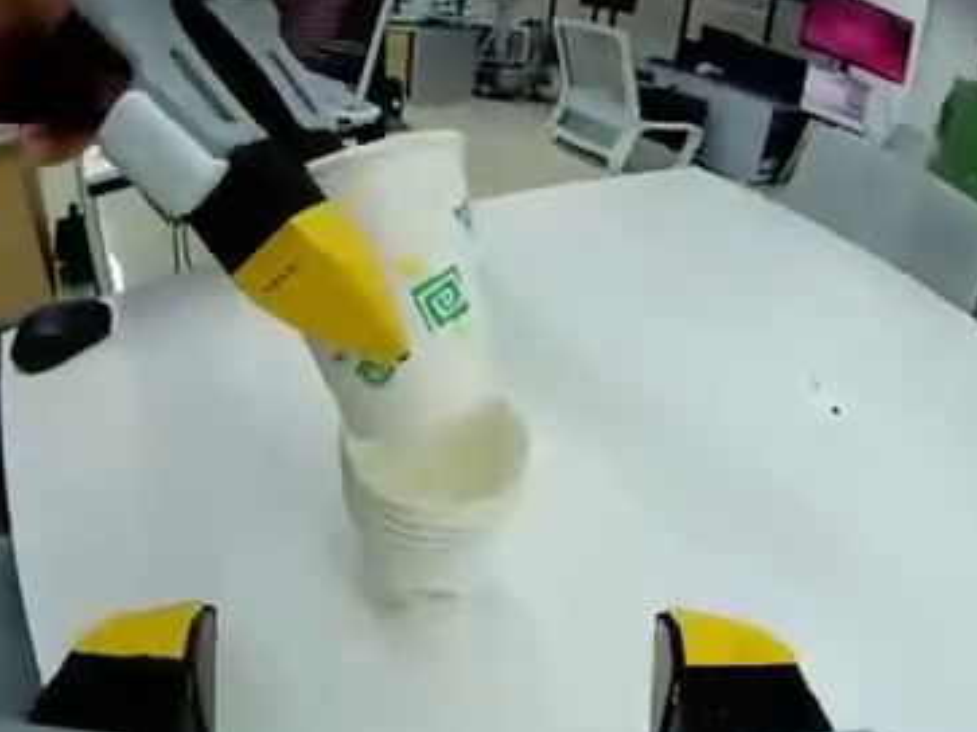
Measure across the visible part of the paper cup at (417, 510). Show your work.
Physical size ≈ 6.5 cm
Edges: (357, 525), (522, 486)
Size in the image = √((522 - 357)² + (525 - 486)²) = 170 px
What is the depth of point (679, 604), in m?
0.267
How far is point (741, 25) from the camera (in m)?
3.821
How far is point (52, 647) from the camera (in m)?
0.212
